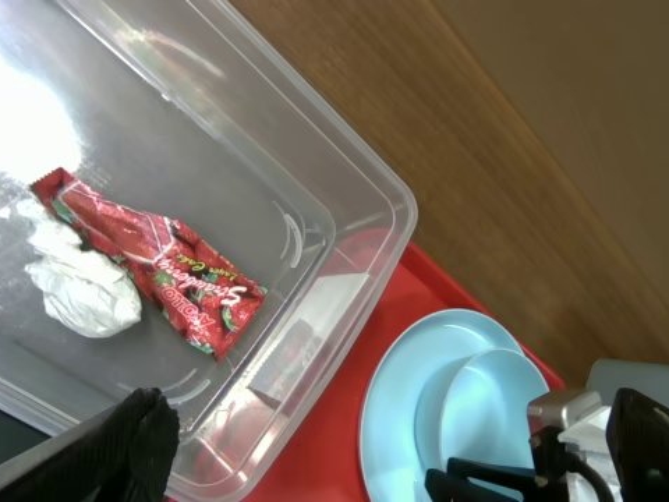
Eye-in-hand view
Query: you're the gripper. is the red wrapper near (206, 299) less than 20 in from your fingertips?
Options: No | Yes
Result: Yes
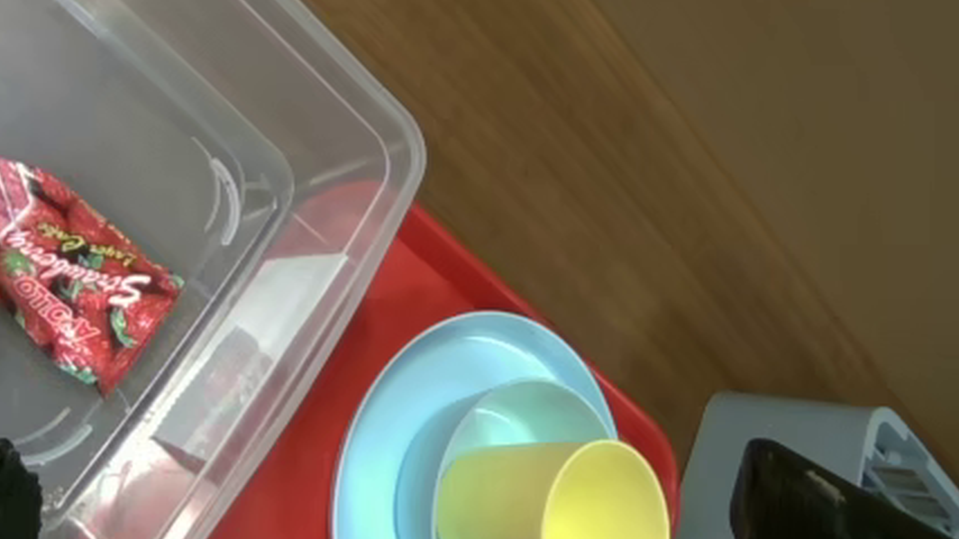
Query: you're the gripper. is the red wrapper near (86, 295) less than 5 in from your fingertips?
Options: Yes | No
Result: No
